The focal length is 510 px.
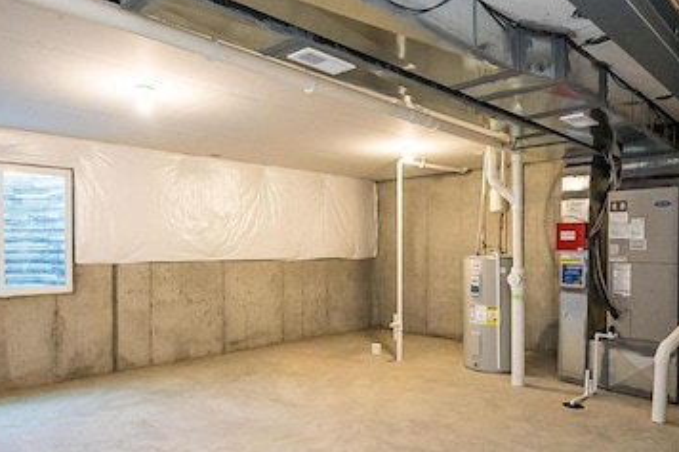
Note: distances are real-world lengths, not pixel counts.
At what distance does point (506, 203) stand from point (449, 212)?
1340mm

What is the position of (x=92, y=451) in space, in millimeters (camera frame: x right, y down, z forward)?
(-1506, 1372, 3147)

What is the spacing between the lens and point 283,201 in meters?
6.38

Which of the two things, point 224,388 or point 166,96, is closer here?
point 166,96

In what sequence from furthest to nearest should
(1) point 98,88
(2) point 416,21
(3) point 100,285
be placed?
(3) point 100,285 → (1) point 98,88 → (2) point 416,21

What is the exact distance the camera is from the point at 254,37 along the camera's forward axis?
1.96 metres

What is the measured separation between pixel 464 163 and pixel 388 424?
337 centimetres

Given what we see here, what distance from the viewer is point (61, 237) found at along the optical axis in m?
4.75

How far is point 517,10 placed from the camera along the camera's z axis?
210 cm

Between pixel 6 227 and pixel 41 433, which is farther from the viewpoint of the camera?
pixel 6 227

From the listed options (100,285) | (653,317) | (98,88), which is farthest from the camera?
(100,285)

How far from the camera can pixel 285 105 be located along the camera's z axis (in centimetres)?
351

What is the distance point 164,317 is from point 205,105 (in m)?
2.72

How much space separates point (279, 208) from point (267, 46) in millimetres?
4346

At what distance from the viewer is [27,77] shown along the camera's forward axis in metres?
2.96

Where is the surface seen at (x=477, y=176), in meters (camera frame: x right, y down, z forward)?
(1.71, -0.62, 6.28)

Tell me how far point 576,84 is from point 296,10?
1440 millimetres

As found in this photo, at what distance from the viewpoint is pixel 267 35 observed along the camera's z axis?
1.95 m

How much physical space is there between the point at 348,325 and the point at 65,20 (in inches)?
224

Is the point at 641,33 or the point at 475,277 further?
the point at 475,277

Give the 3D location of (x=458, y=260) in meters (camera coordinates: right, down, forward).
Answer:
(1.53, 0.44, 6.52)

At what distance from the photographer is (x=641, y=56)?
210 centimetres

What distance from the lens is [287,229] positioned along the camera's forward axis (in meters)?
6.43
